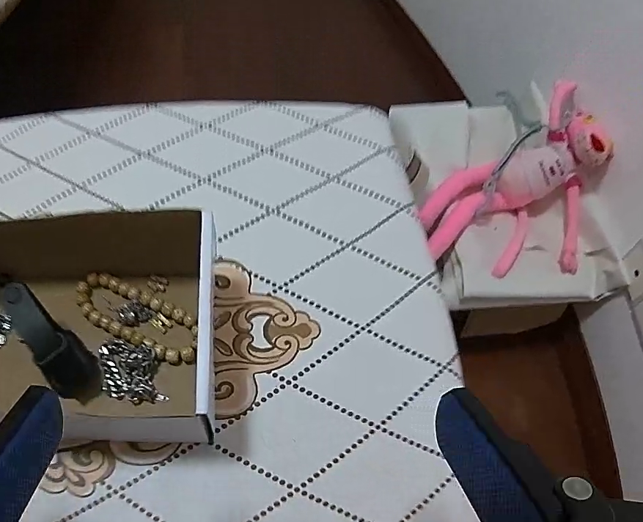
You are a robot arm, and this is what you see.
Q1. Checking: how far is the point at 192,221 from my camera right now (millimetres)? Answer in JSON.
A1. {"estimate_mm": 250}

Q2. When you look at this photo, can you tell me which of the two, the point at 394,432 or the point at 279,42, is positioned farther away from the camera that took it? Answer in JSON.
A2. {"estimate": "point at 279,42"}

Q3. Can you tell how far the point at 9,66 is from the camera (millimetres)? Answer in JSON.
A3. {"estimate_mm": 1057}

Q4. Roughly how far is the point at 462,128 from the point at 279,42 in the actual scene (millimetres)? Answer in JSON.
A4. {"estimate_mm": 729}

